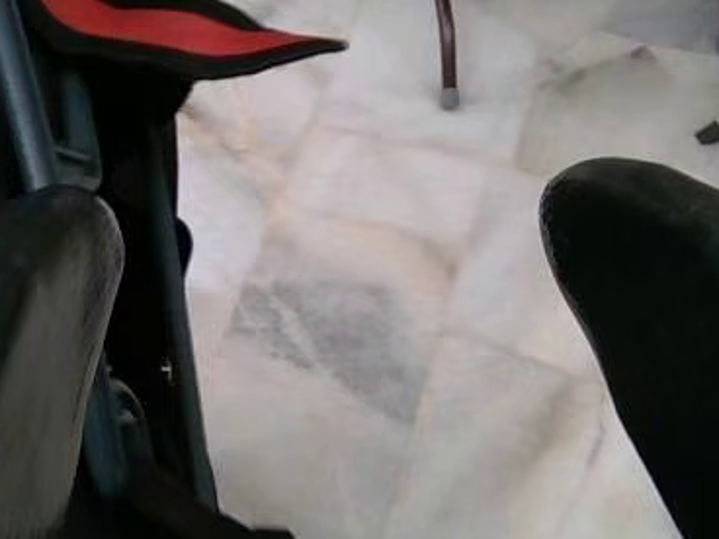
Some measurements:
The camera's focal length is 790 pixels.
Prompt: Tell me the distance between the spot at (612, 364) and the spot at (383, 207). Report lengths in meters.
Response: about 0.953 meters

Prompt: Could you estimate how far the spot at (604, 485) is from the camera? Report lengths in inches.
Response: about 35.2 inches

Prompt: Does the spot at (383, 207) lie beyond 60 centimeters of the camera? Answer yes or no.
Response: yes

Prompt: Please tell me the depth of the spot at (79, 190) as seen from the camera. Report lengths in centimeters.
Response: about 9.2 centimeters

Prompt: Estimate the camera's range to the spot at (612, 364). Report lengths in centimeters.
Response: about 9.0 centimeters

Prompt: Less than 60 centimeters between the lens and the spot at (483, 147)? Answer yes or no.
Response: no

